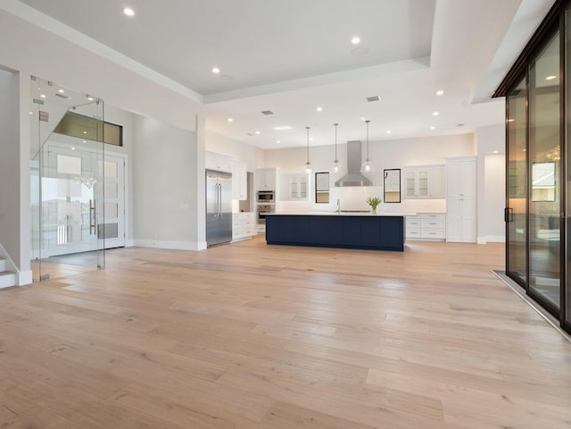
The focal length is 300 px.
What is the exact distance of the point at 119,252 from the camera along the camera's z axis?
6676 mm

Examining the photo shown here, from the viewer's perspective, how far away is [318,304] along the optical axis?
3.11m

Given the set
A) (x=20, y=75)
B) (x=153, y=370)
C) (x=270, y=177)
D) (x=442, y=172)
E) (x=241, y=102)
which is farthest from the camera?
(x=270, y=177)

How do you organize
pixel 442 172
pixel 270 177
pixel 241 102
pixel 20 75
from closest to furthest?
pixel 20 75 → pixel 241 102 → pixel 442 172 → pixel 270 177

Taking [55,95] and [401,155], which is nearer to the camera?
[55,95]

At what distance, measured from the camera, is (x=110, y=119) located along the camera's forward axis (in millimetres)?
7164

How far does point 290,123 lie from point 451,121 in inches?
160

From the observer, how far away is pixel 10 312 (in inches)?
114

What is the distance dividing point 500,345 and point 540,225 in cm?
171

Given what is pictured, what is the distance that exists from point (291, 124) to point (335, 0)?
4.44 metres

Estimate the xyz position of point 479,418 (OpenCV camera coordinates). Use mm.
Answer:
(918, 965, 1406)

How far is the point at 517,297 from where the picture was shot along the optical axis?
3.34 m

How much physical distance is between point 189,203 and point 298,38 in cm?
439

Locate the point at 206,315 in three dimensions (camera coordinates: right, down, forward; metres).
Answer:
(-0.75, 0.95, 2.81)

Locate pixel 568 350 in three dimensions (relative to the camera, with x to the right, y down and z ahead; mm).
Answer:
(2006, 963, 2104)

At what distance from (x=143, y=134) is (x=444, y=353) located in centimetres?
787

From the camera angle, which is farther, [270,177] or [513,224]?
[270,177]

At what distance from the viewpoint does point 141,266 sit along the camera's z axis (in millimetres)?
5129

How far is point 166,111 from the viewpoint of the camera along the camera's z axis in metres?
6.26

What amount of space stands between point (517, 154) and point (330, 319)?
3459 millimetres

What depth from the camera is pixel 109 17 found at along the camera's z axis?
3676mm

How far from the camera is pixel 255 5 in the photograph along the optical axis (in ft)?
11.3

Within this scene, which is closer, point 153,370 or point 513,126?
point 153,370
